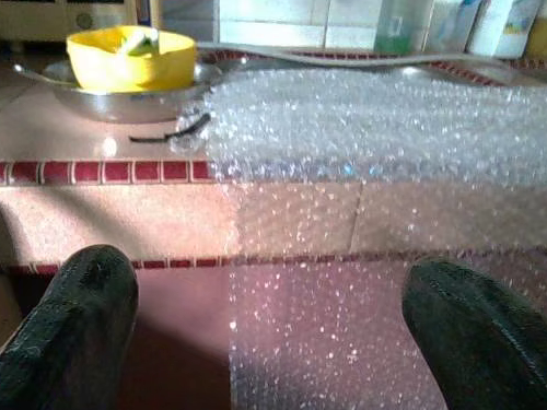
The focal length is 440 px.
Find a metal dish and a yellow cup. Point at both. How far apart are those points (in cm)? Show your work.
Metal dish: at (132, 107), depth ≈ 35.3 cm
Yellow cup: at (104, 70), depth ≈ 33.5 cm
Gap in the image plane ≈ 2.8 cm
Depth gap = 35.3 − 33.5 = 1.8 cm
Distance = √(gap in the image plane² + depth gap²) = √(2.8² + 1.8²) = 3.3 cm
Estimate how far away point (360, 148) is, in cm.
31.1
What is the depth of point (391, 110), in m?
0.35
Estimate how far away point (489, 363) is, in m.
0.07
